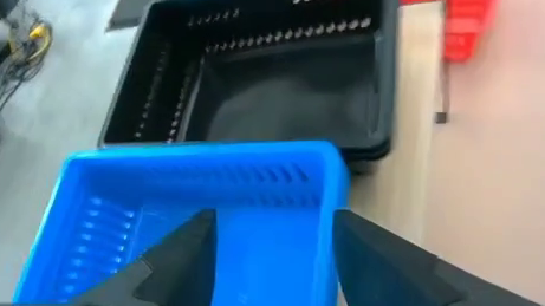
<question>Find the depth of the spot at pixel (351,46). Answer in cm. Just the number.</question>
<answer>24.9</answer>
<question>the spot at pixel (544,77) or the spot at pixel (121,277) nearer to camera</question>
<answer>spot at pixel (121,277)</answer>
<question>camera to the spot at pixel (196,111) distance pls
Answer in cm. Just the number.</question>
<answer>27.7</answer>
<question>Please determine whether the spot at pixel (409,144) is closer to the camera than the spot at pixel (46,122).</question>
<answer>Yes</answer>
